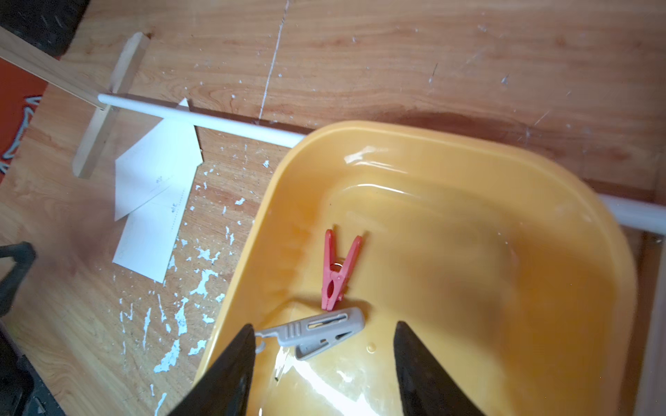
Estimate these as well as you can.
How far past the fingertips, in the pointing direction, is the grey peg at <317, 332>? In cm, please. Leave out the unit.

3.8

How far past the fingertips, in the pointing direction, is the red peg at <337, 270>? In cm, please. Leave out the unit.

7.8

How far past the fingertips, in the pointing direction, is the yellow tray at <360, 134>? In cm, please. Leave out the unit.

7.8

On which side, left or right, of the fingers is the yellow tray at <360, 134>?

right

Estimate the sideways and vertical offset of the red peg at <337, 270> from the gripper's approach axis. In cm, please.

right 0.8, down 3.7

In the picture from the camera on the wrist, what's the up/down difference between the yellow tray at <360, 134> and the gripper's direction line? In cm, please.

up 6.0

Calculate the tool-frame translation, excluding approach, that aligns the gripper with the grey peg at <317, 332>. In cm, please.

left 0.6, down 5.0

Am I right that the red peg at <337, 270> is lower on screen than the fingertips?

no

